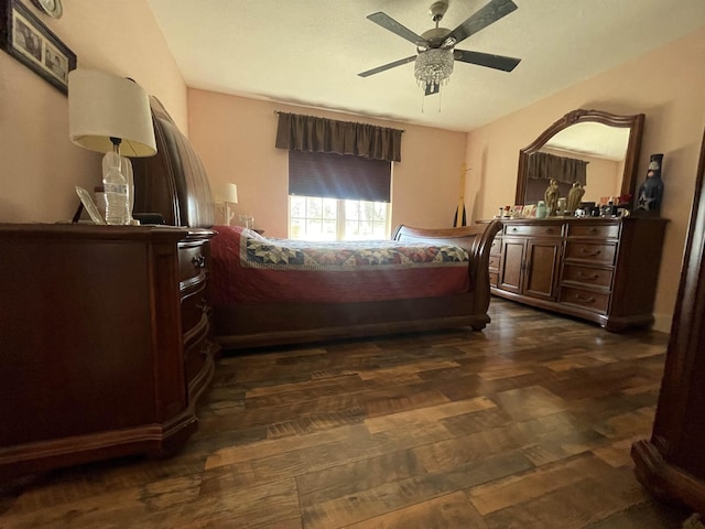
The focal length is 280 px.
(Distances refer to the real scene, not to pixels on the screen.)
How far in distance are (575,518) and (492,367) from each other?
92 centimetres

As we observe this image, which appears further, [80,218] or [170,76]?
[170,76]

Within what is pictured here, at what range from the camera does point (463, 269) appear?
7.28 ft

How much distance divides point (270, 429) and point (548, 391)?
1343mm

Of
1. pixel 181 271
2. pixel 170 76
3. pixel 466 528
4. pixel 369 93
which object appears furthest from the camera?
pixel 369 93

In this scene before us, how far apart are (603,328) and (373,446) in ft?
8.11

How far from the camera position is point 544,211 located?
318 cm

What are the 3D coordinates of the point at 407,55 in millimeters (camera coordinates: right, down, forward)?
(515, -1973, 2689)

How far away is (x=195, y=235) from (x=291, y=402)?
83cm

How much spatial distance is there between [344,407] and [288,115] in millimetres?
3684

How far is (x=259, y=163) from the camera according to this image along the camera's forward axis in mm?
3818

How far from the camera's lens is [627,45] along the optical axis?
2426 mm

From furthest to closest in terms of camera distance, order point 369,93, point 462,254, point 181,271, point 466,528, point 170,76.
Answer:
point 369,93, point 170,76, point 462,254, point 181,271, point 466,528

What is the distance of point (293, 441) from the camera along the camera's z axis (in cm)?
105

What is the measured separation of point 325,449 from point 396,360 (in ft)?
2.65

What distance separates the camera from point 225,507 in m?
0.79

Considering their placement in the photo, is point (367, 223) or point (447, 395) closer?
point (447, 395)

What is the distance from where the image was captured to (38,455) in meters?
0.82

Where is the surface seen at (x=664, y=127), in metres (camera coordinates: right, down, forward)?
(2.63, -1.16, 2.40)

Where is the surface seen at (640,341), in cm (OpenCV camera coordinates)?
(220, 58, 217)

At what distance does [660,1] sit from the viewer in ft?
6.37

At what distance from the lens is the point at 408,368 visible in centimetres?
164

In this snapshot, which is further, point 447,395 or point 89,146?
point 447,395
